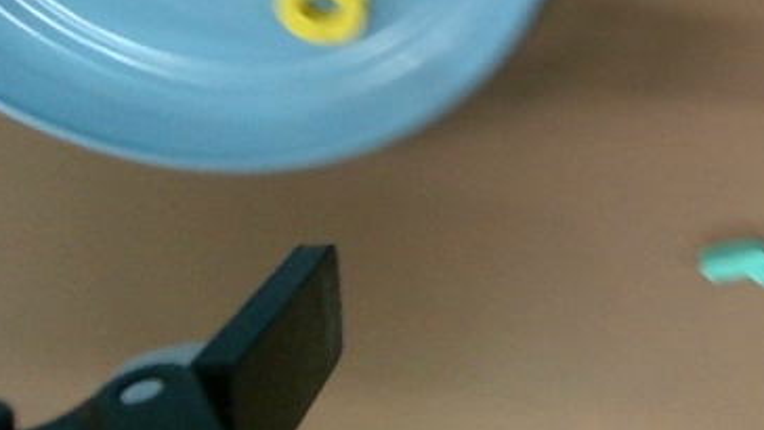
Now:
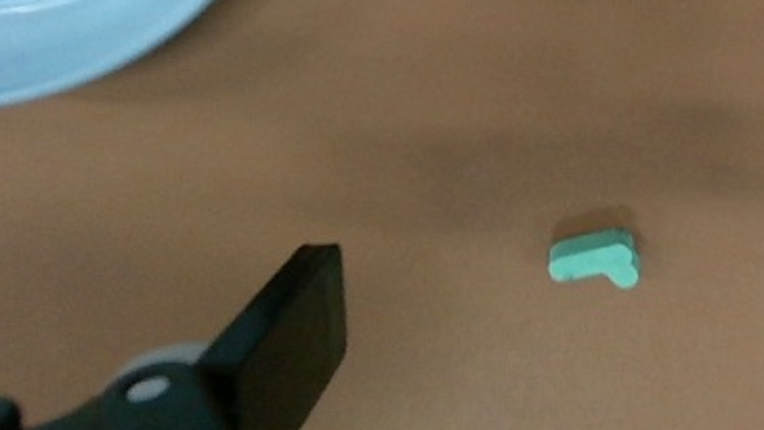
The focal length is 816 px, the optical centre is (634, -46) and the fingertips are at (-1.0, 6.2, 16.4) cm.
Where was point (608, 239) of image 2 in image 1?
[748, 244]
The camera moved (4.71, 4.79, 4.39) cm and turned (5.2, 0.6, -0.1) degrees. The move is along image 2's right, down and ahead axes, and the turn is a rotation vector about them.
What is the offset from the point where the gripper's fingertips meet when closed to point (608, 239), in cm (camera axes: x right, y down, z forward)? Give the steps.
Match in image 1: (748, 244)
Lens distortion: small
Without the rotation = (748, 244) rotated by (-5.2, -0.6, 0.1) degrees = (743, 330)
Parallax in x = 743 - 608 = 135 px
Pixels from centre = 743 - 634 = 109 px
Depth = (focal length · move right - pixels from centre · move ahead) / parallax = (816 · 4.71 - 109 · 4.39) / 135 = (3843.36 - 478.51) / 135 = 3364.85 / 135 = 24.9 cm
Right of the camera = (x - centre x) · depth / focal length = (608 - 634) · 24.9 / 816 = -0.8 cm
Down from the camera = (y - centre y) · depth / focal length = (239 - (-46)) · 24.9 / 816 = 8.7 cm
Offset = (right, down, depth) - fingertips = (-0.8, 8.7, 24.9) - (-1.0, 6.2, 16.4) = (0.2, 2.5, 8.5) cm
Would closing now pinch that exact spot? no
